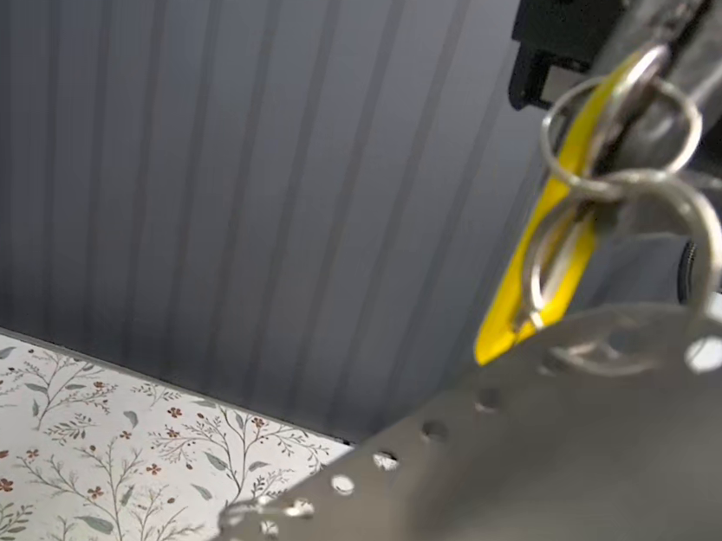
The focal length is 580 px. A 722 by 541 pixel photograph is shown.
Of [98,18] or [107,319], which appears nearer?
[98,18]

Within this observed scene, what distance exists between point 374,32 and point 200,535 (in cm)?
46.9

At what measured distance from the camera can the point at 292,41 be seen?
60.4cm

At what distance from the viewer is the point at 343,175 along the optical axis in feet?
2.111

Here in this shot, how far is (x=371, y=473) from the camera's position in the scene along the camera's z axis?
0.290ft

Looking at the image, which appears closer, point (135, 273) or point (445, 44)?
point (445, 44)

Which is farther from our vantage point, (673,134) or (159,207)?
(159,207)

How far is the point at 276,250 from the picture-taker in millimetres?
670

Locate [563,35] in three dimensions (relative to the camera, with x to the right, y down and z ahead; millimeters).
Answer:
(48, -54, 168)

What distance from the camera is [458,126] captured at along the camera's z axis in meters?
0.626

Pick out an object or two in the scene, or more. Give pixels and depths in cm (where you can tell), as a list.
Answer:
- key ring [704,227]
- bright yellow key [543,240]: 9.3 cm

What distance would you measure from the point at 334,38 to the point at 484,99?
6.05 inches

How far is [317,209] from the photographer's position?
65.5 centimetres

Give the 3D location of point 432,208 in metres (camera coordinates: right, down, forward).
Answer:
(0.067, -0.057, 0.651)

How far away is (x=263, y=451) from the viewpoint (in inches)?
23.75

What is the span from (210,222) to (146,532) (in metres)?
0.334

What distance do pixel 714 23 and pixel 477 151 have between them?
0.541m

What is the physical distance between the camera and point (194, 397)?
25.38 inches
